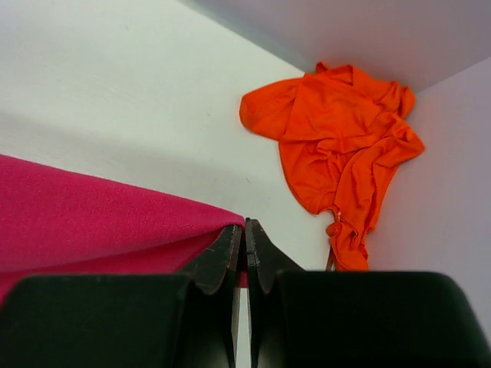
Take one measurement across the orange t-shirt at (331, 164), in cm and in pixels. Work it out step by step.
Physical size ≈ 24.1 cm
Edge pixels: (291, 191), (404, 118)
Size in the image = sqrt((404 - 291)^2 + (191 - 118)^2) = 135 px
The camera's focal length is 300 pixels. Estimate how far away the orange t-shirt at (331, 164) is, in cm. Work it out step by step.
Depth = focal length * physical size / size in the image = 300 * 24.1 / 135 = 53.6 cm
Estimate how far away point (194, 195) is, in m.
0.45
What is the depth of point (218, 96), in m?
0.49
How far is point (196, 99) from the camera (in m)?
0.48
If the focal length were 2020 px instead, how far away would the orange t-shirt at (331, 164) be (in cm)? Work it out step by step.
Depth = focal length * physical size / size in the image = 2020 * 24.1 / 135 = 360.6 cm
